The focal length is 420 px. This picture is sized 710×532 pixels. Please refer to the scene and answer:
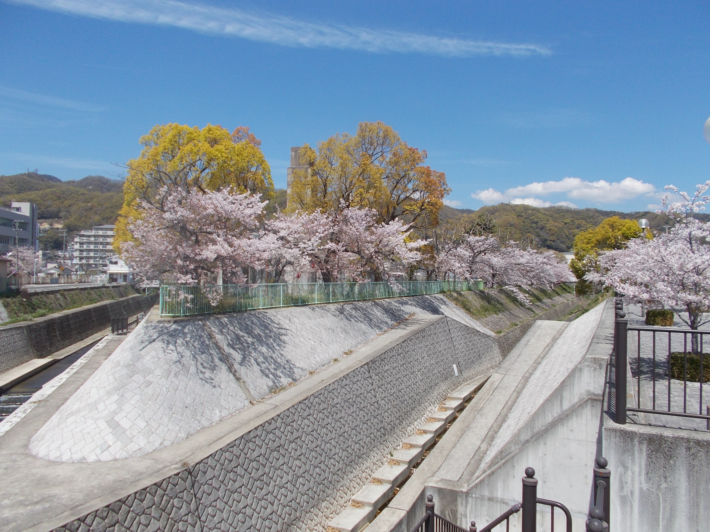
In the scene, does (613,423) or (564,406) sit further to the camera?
(564,406)

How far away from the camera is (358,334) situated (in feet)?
59.0

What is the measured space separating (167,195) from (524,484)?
40.7 ft

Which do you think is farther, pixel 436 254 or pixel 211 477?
pixel 436 254

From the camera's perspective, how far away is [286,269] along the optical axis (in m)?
25.4

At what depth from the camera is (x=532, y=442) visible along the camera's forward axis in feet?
20.0

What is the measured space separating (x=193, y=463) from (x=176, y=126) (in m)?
17.8

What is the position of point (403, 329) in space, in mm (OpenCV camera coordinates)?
(2151, 2828, 18688)

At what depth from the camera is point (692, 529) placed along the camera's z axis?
442 centimetres

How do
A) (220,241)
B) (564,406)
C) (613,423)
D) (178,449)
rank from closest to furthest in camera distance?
(613,423)
(564,406)
(178,449)
(220,241)

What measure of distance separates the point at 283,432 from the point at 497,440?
14.7ft

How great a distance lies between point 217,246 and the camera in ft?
41.9

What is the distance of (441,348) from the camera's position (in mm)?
17875

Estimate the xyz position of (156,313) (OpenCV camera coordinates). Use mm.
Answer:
(-6049, 1435, 12812)

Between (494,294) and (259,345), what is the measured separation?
28596 mm

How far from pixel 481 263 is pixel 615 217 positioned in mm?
19465

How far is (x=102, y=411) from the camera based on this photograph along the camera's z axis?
8.54m

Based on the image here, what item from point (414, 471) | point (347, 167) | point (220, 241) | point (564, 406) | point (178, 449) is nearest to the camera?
point (564, 406)

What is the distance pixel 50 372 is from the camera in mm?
17969

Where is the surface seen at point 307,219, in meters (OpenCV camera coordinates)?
(-2.26, -2.21, 20.06)

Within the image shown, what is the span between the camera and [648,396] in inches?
275

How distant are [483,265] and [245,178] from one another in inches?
931
